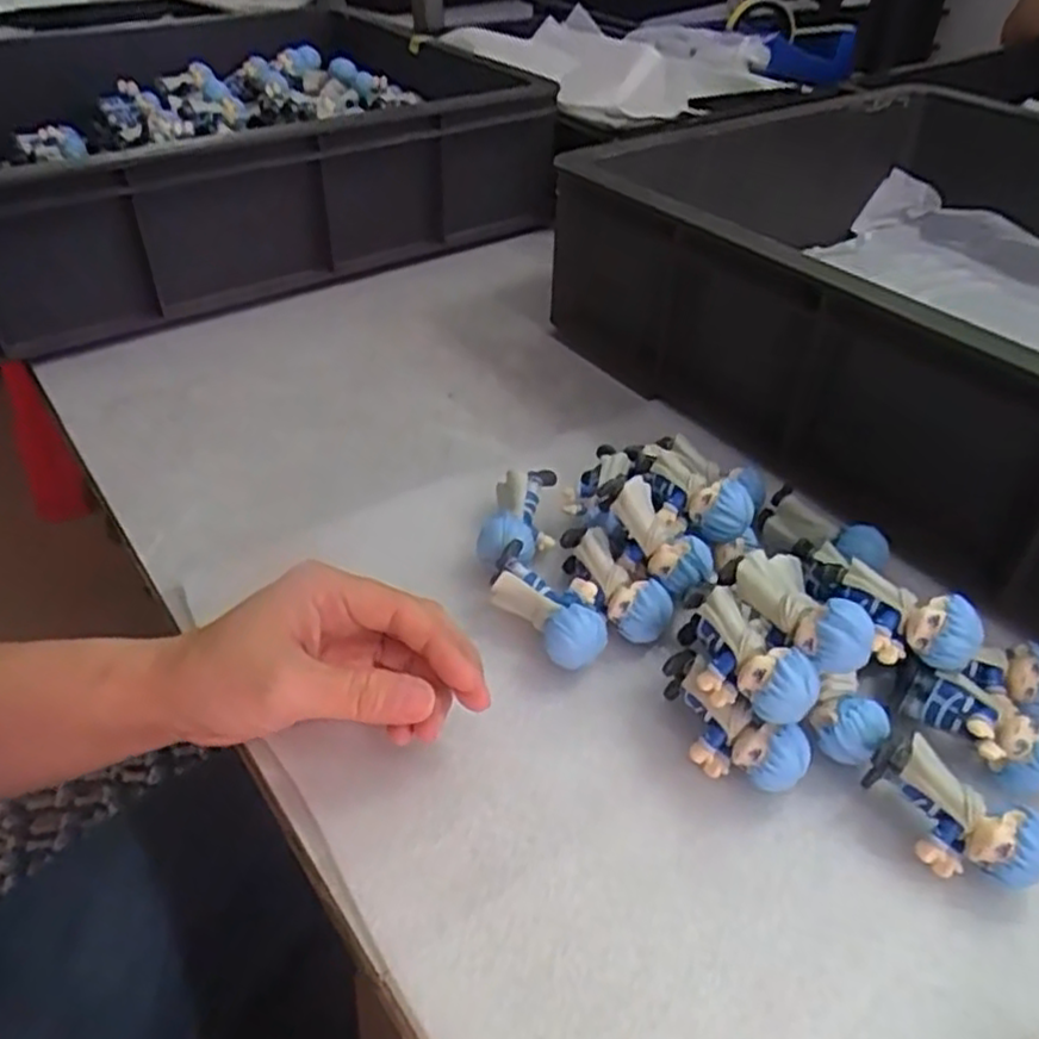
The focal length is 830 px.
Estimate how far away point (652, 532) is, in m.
0.37
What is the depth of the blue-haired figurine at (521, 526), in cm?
41.9
